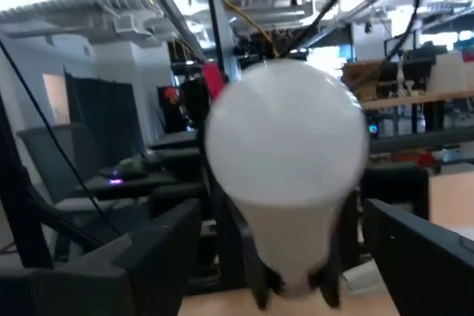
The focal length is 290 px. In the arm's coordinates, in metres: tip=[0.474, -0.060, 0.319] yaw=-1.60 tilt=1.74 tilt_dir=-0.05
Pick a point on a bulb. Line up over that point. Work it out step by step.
Bulb: at (285, 132)
Going straight down, the gripper lands at: (282, 207)
Error right in the picture ≈ 0.003 m
Error up in the picture ≈ -0.011 m (measured in the arm's xy plane; from this camera angle, the point appears above the landing spot)
Picture right, in the arm's axes = (cos(yaw), sin(yaw)) = (cos(-1.60), sin(-1.60)) = (-0.029, -1.000)
Picture up, in the arm's axes = (-sin(yaw), cos(yaw)) = (1.000, -0.029)
Move = error right * picture right + error up * picture up = 0.003 * (-0.029, -1.000) + (-0.011) * (1.000, -0.029) = (-0.011, -0.003) m
Goal = tip + move = (0.474, -0.060) + (-0.011, -0.003) = (0.463, -0.063) m
Length of the move = sqrt((-0.011)^2 + (-0.003)^2) = 0.011 m
Lined up before moving (within 0.02 m)? 0.011 < 0.02, so yes
